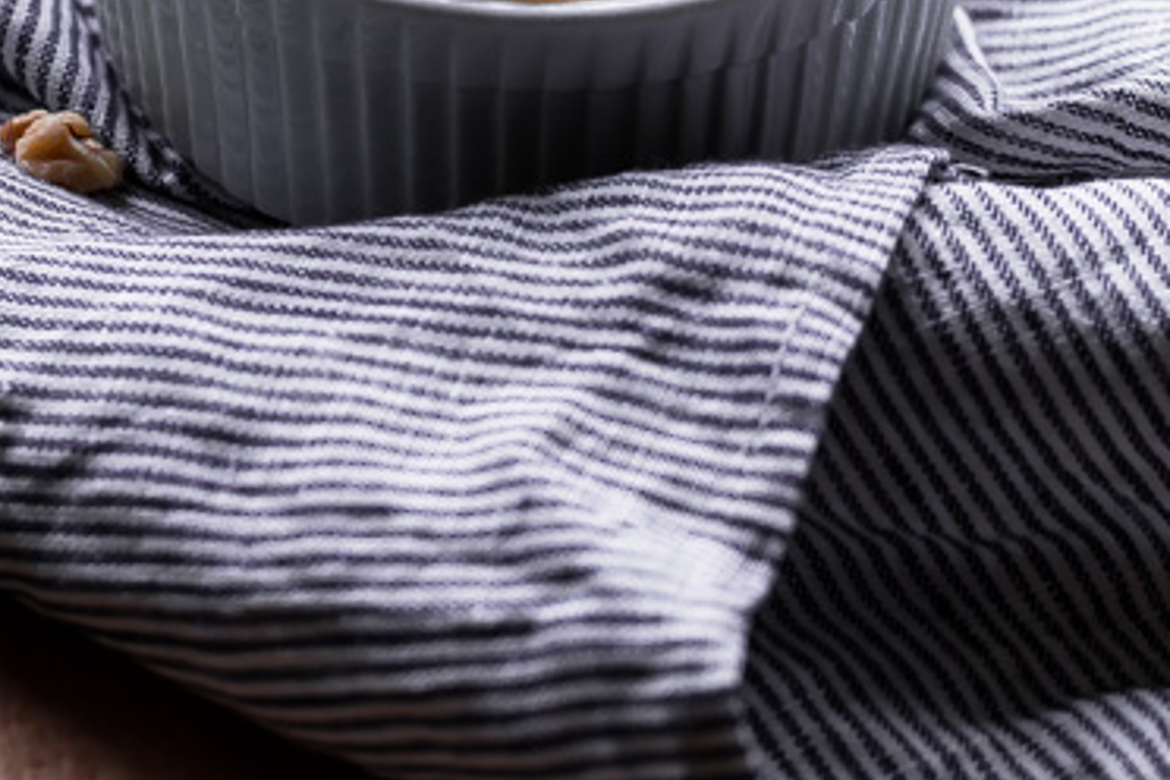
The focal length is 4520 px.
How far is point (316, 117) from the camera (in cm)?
46.3
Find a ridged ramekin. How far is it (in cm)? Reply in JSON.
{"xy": [511, 64], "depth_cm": 44.7}
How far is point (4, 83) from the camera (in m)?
0.503
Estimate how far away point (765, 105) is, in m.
0.460
